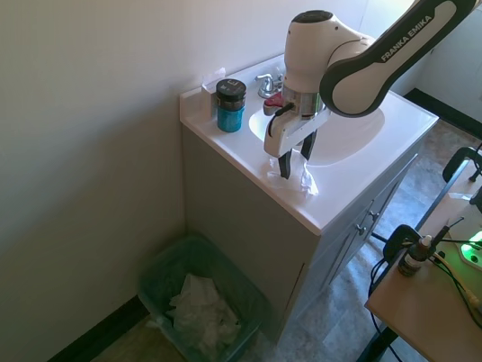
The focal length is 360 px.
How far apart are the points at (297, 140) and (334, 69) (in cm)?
21.2
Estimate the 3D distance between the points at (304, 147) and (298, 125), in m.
0.12
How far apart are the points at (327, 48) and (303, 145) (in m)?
0.27
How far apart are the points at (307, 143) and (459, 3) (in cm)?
42.0
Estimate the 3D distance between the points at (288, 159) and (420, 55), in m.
0.34
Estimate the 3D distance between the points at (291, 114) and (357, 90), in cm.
17.5
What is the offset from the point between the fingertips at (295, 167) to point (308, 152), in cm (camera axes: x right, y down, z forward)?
3.1, -3.3, 0.1
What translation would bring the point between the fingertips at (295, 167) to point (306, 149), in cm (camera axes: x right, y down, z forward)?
2.5, -3.9, 0.2
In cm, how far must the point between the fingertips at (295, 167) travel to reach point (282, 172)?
4.7
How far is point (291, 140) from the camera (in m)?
0.70
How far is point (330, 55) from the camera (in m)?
0.62
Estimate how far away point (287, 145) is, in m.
0.70
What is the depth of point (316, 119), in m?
0.75
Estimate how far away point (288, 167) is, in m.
0.76
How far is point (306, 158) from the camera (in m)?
0.83
